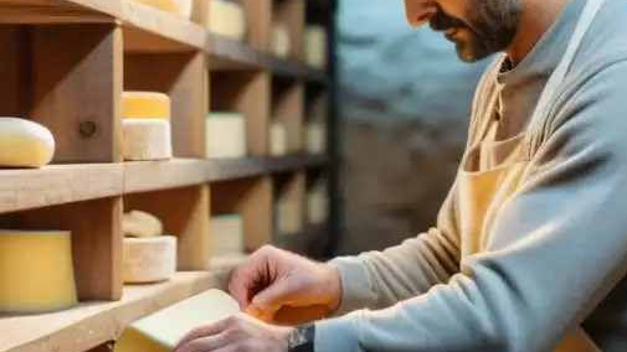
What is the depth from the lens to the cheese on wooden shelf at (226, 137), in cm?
359.8
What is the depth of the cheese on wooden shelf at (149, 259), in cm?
270.1
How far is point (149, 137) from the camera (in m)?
2.584
